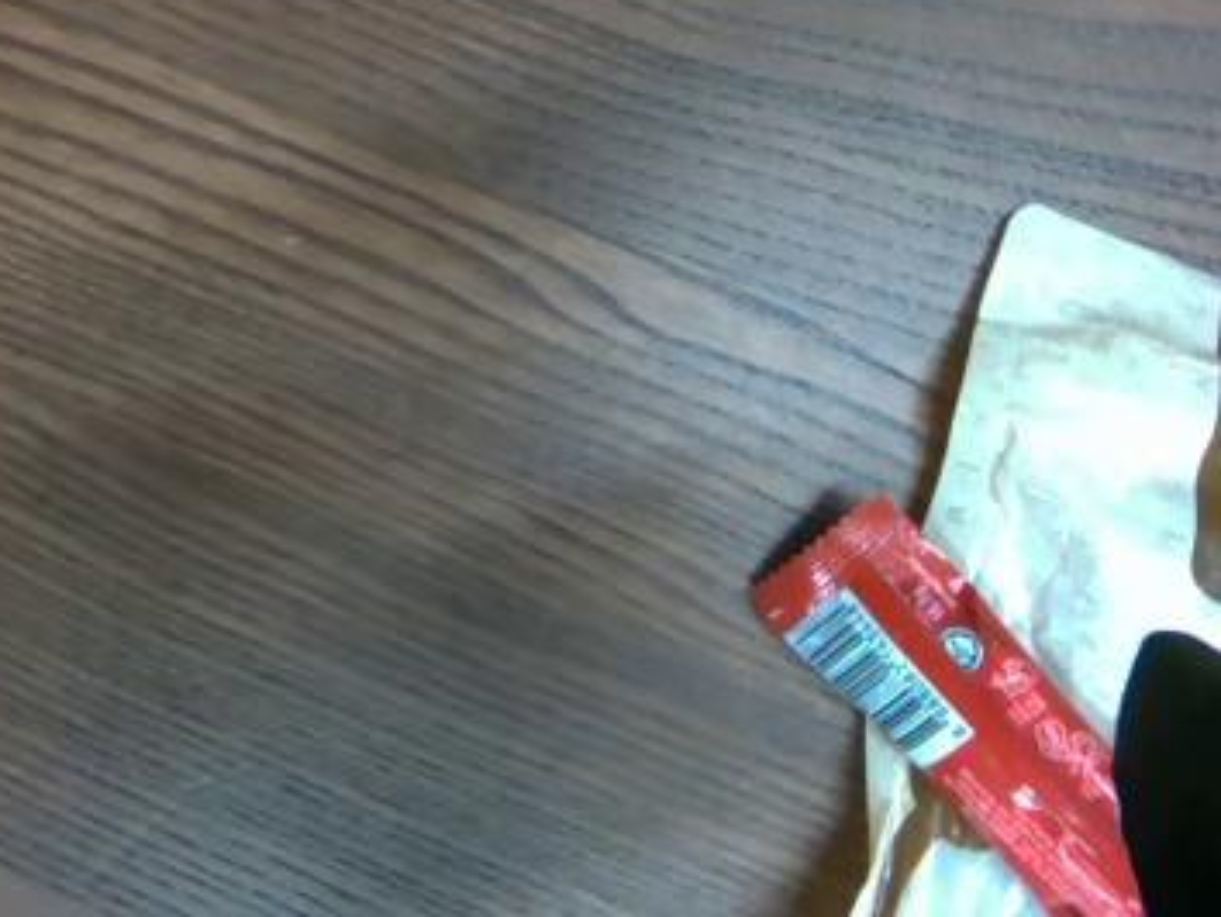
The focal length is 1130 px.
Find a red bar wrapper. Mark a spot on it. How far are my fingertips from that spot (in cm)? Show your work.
Where the fingertips would meet: pixel (499, 697), depth ≈ 9.5 cm
Red bar wrapper: pixel (870, 605), depth ≈ 20.6 cm
Ahead = object depth - fingertip depth = 20.6 - 9.5 = 11.1 cm
Right of the fingertips ≈ 6.7 cm
Down from the fingertips ≈ 2.2 cm
Distance = √(ahead² + right² + down²) = √(11.1² + 6.7² + 2.2²) = 13.2 cm
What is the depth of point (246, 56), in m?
0.23
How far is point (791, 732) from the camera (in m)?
0.22
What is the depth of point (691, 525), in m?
0.22
